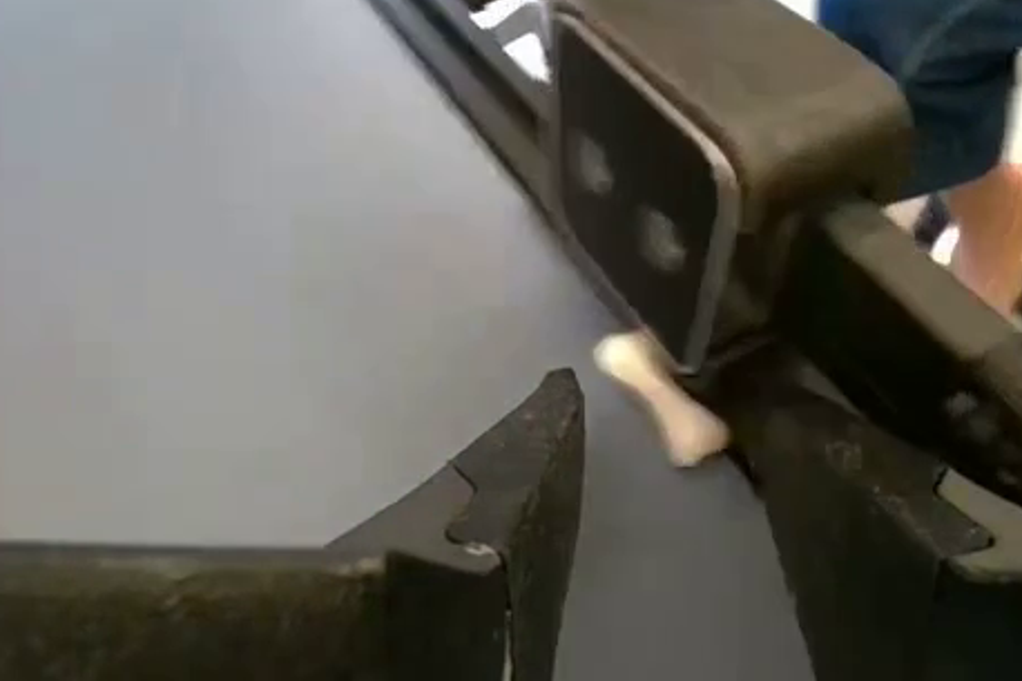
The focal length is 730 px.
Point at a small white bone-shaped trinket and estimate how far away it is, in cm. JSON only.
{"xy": [654, 396], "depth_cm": 11.6}
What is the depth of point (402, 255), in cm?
14.7
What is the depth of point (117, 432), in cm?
12.6
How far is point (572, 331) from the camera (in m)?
0.13
